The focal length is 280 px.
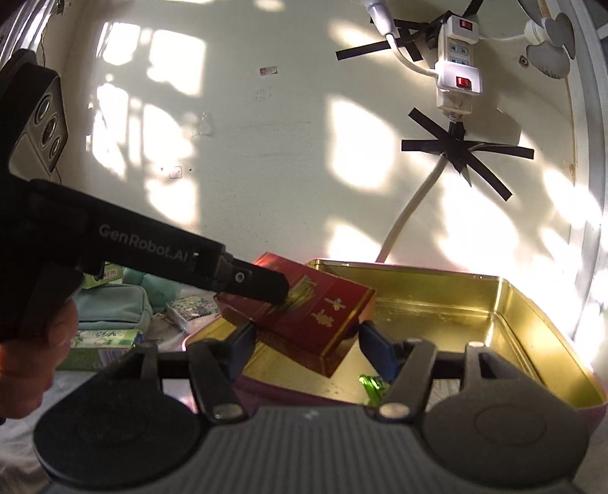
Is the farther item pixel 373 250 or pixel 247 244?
pixel 247 244

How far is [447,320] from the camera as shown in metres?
0.378

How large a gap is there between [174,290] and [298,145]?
0.302 m

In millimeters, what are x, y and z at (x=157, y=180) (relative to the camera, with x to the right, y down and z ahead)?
(-326, -171, 520)

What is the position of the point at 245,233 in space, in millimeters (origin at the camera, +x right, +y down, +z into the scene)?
(-118, -51, 502)

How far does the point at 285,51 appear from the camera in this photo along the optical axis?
0.397 m

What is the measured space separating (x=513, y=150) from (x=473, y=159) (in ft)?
0.277

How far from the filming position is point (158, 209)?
537 mm

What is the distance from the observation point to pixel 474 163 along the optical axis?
1.238ft

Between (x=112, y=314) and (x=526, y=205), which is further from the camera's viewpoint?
(x=526, y=205)

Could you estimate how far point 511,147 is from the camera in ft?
1.161

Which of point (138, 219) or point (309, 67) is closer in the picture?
point (138, 219)

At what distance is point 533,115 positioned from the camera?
32.5 centimetres

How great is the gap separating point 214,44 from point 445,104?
0.444 meters

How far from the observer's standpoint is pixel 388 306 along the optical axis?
427 mm

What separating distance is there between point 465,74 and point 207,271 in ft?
1.362

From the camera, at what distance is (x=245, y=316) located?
142mm

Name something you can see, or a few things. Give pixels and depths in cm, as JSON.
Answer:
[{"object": "pouch", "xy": [110, 308], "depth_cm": 29.2}, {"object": "red box", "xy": [304, 315], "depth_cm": 13.8}, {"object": "power strip", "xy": [458, 72], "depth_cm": 29.0}]
